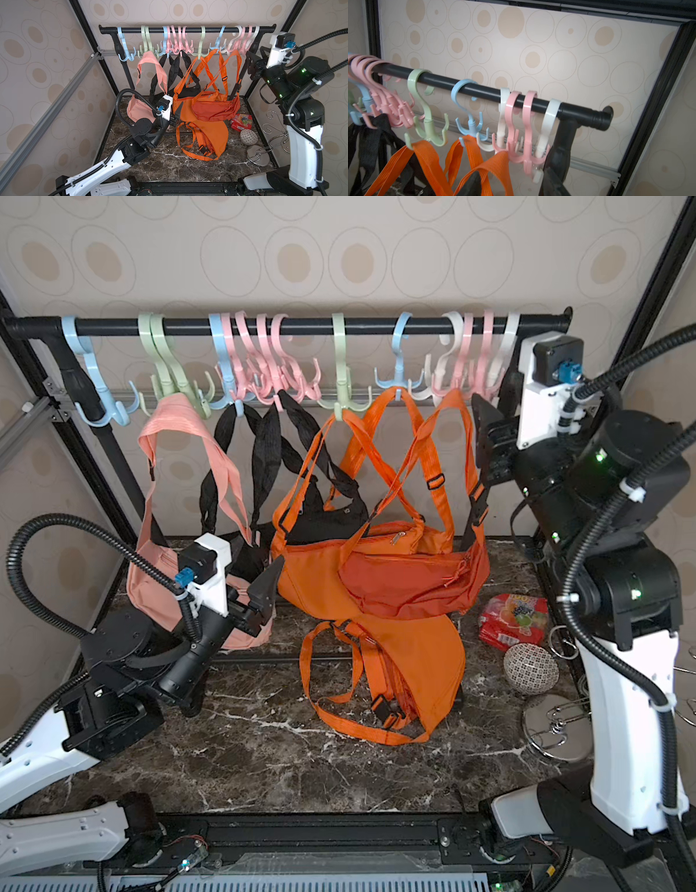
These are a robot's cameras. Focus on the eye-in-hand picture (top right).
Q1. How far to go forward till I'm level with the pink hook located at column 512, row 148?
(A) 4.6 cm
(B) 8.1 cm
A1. B

